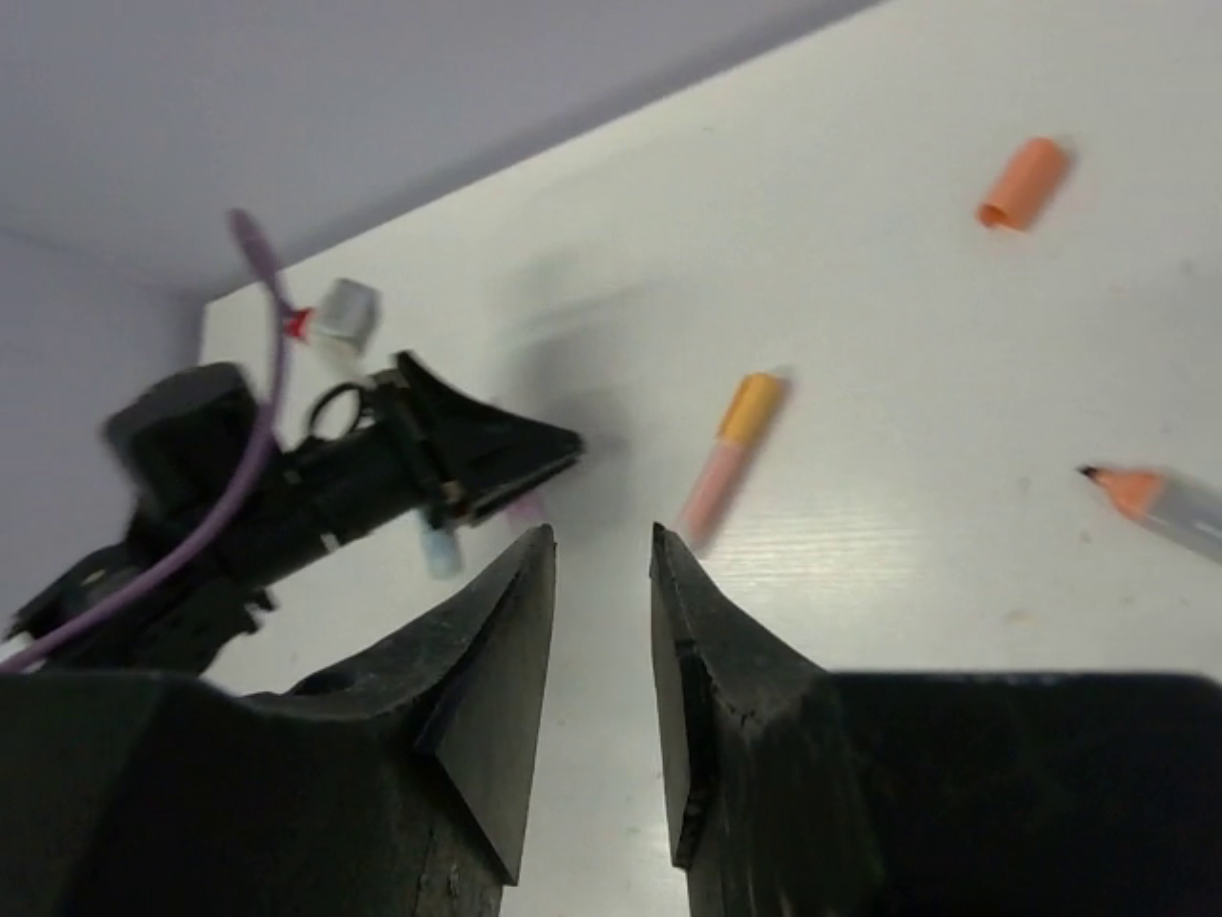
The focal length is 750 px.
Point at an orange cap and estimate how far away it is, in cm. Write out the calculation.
Position in the image: (1037, 167)
Endpoints: (1003, 173), (1044, 201)
Apparent span = sqrt((1044 - 1003)**2 + (201 - 173)**2) = 50 px
Physical span ~ 2.5 cm
Distance from the camera = focal length * physical span / apparent span = 750 * 2.5 / 50 = 37.5 cm
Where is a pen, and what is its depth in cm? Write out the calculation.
Position in the image: (1165, 501)
Endpoints: (1144, 526), (1171, 473)
Apparent span = sqrt((1171 - 1144)**2 + (526 - 473)**2) = 59 px
Physical span ~ 2.6 cm
Distance from the camera = focal length * physical span / apparent span = 750 * 2.6 / 59 = 33.1 cm
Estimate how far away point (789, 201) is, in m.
0.459
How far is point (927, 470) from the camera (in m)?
0.389
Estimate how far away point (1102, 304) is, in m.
0.356
